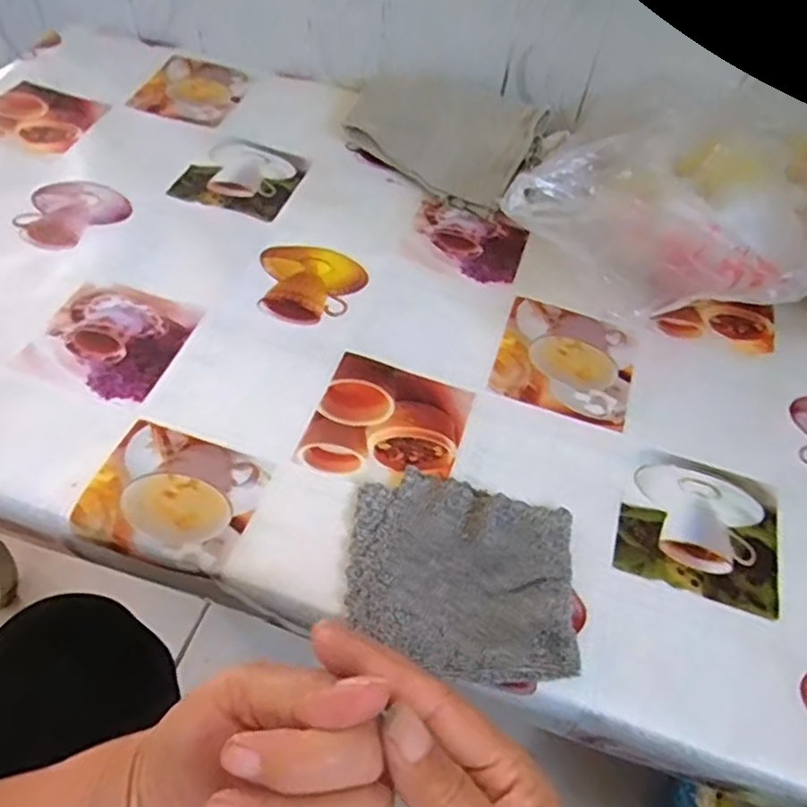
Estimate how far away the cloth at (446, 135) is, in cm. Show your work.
Opposite edges: (354, 103), (523, 164)
Actual size ≈ 16.4 cm
Size in pixels = √((523 − 354)² + (164 − 103)²) = 180 px
Focal length ≈ 670 px
Depth = focal length × actual size / size in pixels = 670 × 16.4 / 180 = 61.0 cm
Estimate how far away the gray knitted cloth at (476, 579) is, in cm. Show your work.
Opposite edges: (344, 577), (572, 577)
Actual size ≈ 13.1 cm
Size in pixels = 572 − 344 = 228 px
Depth = focal length × actual size / size in pixels = 670 × 13.1 / 228 = 38.5 cm
